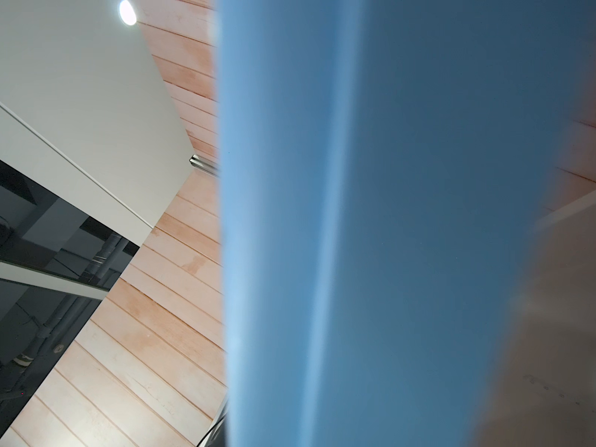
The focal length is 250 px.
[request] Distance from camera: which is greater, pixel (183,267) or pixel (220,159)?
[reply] Pixel (183,267).
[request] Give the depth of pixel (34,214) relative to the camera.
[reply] 161.7 centimetres.
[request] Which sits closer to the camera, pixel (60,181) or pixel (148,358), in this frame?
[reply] Pixel (148,358).
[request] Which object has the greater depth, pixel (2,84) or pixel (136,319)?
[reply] Pixel (2,84).
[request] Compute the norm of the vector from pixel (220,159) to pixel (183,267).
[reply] 80.9 centimetres.
